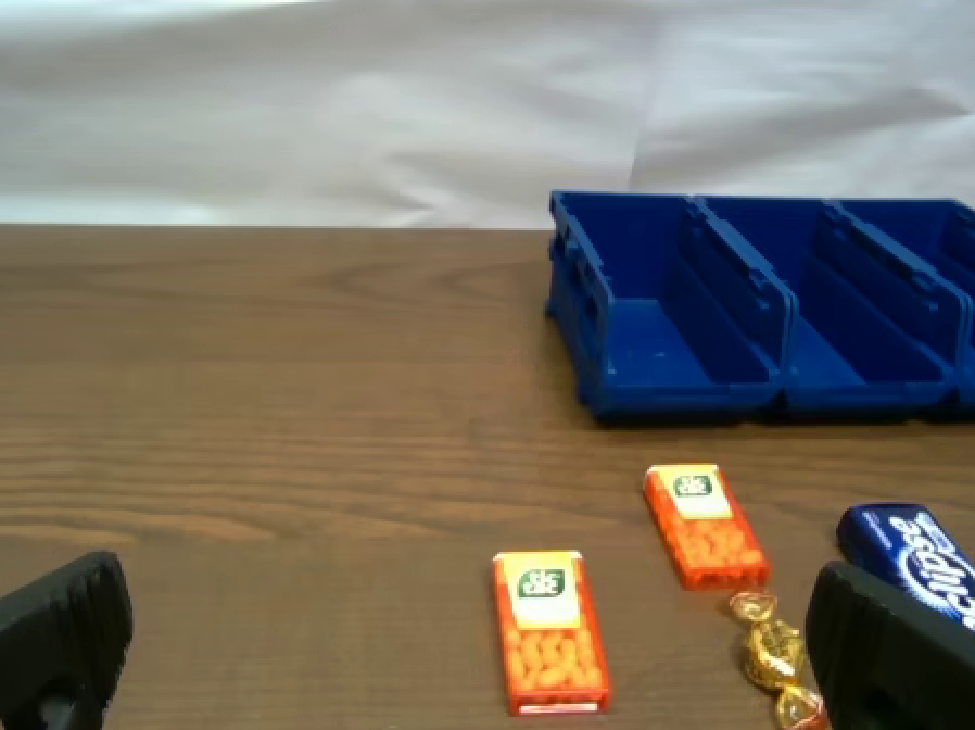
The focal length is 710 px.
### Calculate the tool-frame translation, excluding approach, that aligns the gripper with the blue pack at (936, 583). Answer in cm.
18.4 centimetres to the right / 13.6 centimetres down

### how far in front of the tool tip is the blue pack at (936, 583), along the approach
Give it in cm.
Around 14.8 centimetres

